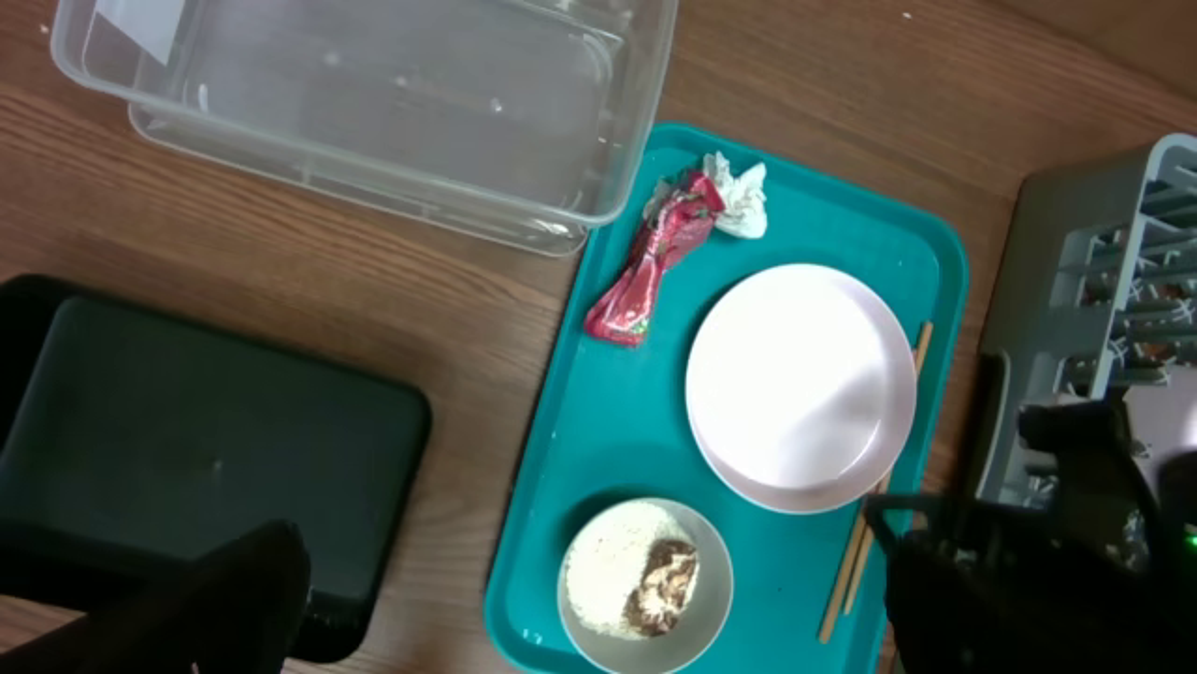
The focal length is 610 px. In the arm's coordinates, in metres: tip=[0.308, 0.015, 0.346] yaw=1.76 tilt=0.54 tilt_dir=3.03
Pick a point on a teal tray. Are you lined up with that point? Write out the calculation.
Teal tray: at (612, 450)
Spot straight below the gripper: (510, 411)
Offset right in the image: about 0.075 m
Offset up in the image: about -0.029 m
Image right, in the arm's axes = (cos(yaw), sin(yaw)) = (cos(1.76), sin(1.76)) = (-0.188, 0.982)
Image up, in the arm's axes = (-sin(yaw), cos(yaw)) = (-0.982, -0.188)
Move = offset right * image right + offset up * image up = 0.075 * (-0.188, 0.982) + (-0.029) * (-0.982, -0.188) = (0.014, 0.079) m
Target = tip + move = (0.308, 0.015) + (0.014, 0.079) = (0.322, 0.094) m
Distance to move = sqrt(0.014^2 + 0.079^2) = 0.080 m
Lined up (within 0.02 m)? 0.080 >= 0.02, so no
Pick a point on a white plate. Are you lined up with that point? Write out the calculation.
White plate: at (799, 373)
Spot straight below the gripper: (510, 411)
Offset right in the image: about 0.222 m
Offset up in the image: about 0.030 m
Image right, in the arm's axes = (cos(yaw), sin(yaw)) = (cos(1.76), sin(1.76)) = (-0.188, 0.982)
Image up, in the arm's axes = (-sin(yaw), cos(yaw)) = (-0.982, -0.188)
Move = offset right * image right + offset up * image up = 0.222 * (-0.188, 0.982) + 0.030 * (-0.982, -0.188) = (-0.071, 0.212) m
Target = tip + move = (0.308, 0.015) + (-0.071, 0.212) = (0.237, 0.227) m
Distance to move = sqrt((-0.071)^2 + 0.212^2) = 0.224 m
Lined up (within 0.02 m)? 0.224 >= 0.02, so no
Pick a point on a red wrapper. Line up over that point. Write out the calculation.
Red wrapper: at (676, 231)
Spot straight below the gripper: (510, 411)
Offset right in the image: about 0.109 m
Offset up in the image: about 0.128 m
Image right, in the arm's axes = (cos(yaw), sin(yaw)) = (cos(1.76), sin(1.76)) = (-0.188, 0.982)
Image up, in the arm's axes = (-sin(yaw), cos(yaw)) = (-0.982, -0.188)
Move = offset right * image right + offset up * image up = 0.109 * (-0.188, 0.982) + 0.128 * (-0.982, -0.188) = (-0.146, 0.083) m
Target = tip + move = (0.308, 0.015) + (-0.146, 0.083) = (0.162, 0.098) m
Distance to move = sqrt((-0.146)^2 + 0.083^2) = 0.168 m
Lined up before the move (within 0.02 m)? 0.168 >= 0.02, so no
